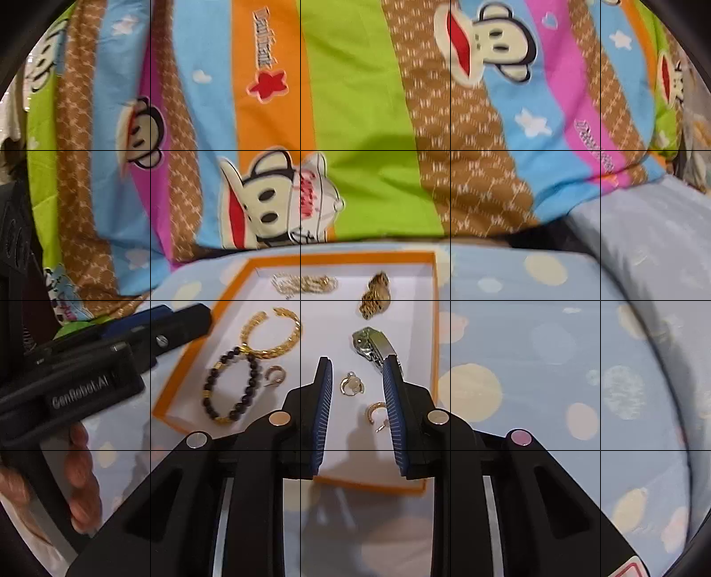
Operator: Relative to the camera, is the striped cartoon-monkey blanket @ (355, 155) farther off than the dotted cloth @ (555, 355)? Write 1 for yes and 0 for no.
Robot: 1
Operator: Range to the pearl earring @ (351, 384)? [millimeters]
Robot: 198
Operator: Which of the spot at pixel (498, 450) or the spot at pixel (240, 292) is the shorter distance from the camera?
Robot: spot at pixel (498, 450)
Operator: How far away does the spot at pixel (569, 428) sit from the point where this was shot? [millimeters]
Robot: 130
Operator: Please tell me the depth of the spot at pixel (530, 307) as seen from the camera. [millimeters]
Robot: 214
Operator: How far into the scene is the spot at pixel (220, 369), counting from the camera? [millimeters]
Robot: 225
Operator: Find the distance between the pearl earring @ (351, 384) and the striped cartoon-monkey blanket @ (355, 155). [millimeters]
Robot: 323
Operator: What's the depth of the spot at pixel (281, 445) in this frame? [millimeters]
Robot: 68
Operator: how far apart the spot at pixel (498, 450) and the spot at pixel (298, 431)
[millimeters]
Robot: 60
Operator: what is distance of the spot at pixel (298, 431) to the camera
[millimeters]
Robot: 74
